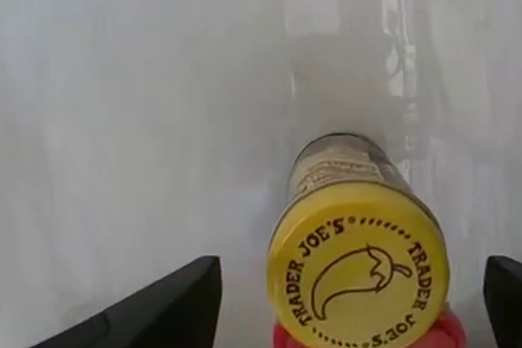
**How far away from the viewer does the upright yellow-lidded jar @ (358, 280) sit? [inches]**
4.3 inches

